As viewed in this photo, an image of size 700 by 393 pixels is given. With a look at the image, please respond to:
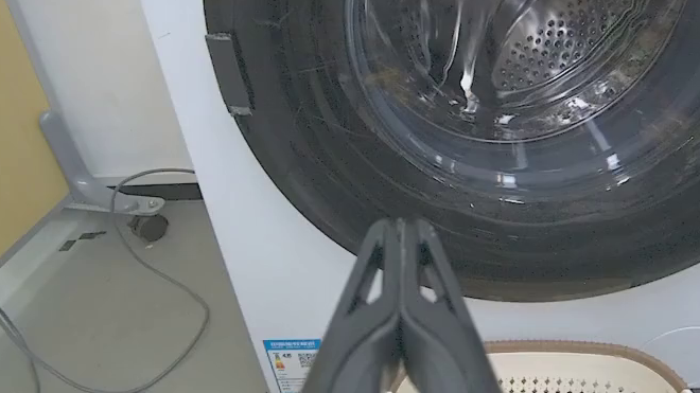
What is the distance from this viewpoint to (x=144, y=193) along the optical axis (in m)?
1.181

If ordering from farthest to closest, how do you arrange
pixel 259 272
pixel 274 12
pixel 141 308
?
pixel 141 308
pixel 259 272
pixel 274 12

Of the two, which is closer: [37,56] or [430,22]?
[430,22]

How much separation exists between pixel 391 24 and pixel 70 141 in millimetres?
898

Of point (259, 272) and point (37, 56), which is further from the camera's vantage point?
point (37, 56)

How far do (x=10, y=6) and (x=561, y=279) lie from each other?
1.026 m

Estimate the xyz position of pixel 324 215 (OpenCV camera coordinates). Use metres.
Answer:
(-0.023, 0.017, 0.460)

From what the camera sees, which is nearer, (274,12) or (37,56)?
(274,12)

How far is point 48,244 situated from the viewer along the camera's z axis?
108.4 centimetres

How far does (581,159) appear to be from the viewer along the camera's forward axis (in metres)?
0.459

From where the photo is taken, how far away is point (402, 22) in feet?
1.399

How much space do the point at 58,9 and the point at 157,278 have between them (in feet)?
1.695

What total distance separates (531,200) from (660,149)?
0.119 m

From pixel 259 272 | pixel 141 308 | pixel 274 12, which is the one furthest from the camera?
pixel 141 308

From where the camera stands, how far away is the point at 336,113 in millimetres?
432

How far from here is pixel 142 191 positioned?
1.178 metres

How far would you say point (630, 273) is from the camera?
1.471ft

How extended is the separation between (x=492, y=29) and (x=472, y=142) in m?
0.104

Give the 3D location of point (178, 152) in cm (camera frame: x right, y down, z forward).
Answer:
(-35.2, -9.1, 111.5)

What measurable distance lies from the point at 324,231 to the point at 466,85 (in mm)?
184

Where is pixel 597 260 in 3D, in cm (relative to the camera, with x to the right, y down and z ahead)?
(22.6, 5.9, 45.1)

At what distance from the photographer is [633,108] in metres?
0.434

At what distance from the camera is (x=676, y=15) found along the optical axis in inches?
15.25
